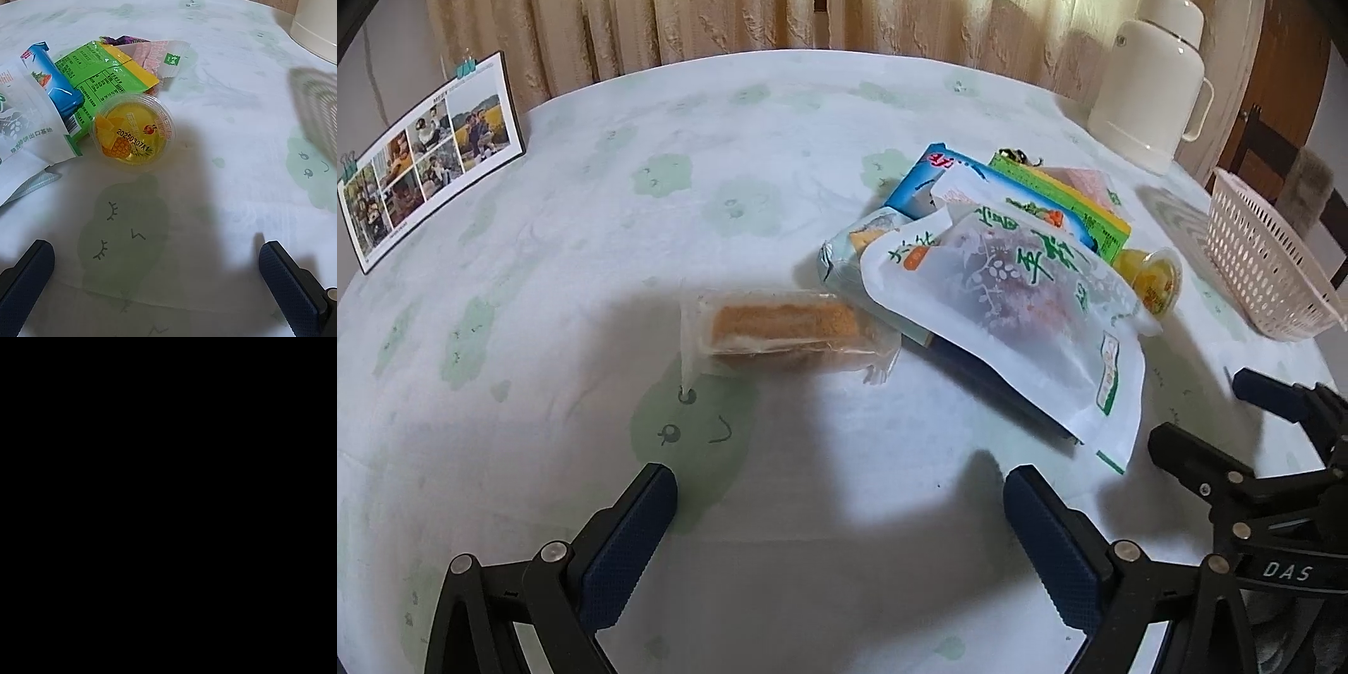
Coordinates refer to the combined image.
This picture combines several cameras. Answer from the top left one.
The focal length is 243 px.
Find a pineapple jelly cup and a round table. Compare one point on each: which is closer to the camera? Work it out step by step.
Pineapple jelly cup: pixel (132, 133), depth: about 12.8 cm
Round table: pixel (234, 149), depth: about 15.2 cm
Compare the depths: 12.8 < 15.2
Closer to the camera: pineapple jelly cup
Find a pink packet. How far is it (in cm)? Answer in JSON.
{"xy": [159, 57], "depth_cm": 16.0}
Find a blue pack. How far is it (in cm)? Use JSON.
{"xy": [51, 82], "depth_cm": 13.3}
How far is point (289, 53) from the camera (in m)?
0.254
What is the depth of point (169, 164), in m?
0.143
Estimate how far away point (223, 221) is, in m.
0.122
